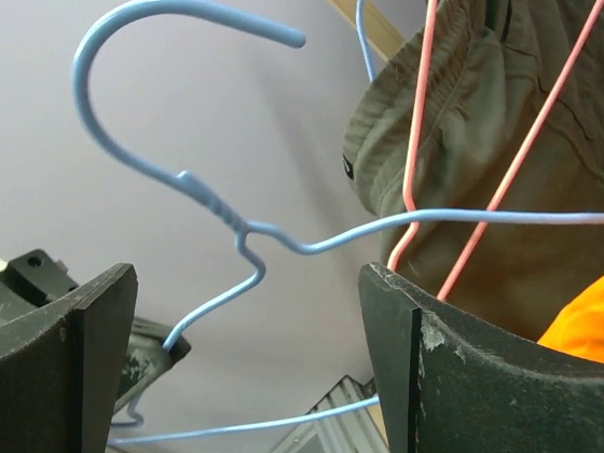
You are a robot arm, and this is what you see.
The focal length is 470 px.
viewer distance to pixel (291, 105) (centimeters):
60
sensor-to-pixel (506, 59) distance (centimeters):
35
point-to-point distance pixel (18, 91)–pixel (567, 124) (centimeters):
55
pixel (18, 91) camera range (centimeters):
50
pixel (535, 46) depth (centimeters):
37
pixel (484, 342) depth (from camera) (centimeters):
9
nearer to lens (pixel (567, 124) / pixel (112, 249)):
pixel (567, 124)
